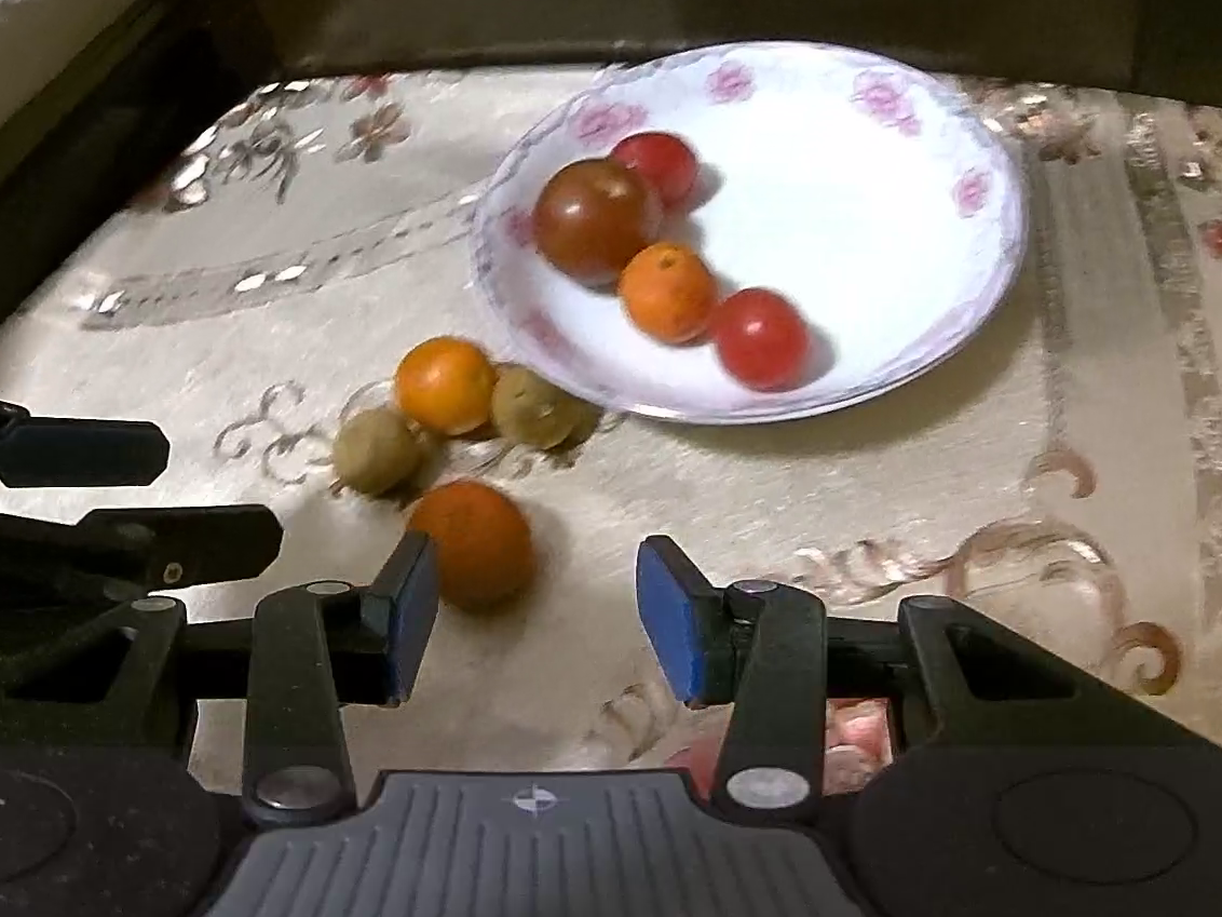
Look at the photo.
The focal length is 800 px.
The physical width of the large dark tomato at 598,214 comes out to 4 centimeters.
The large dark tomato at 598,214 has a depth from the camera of 24 centimeters.
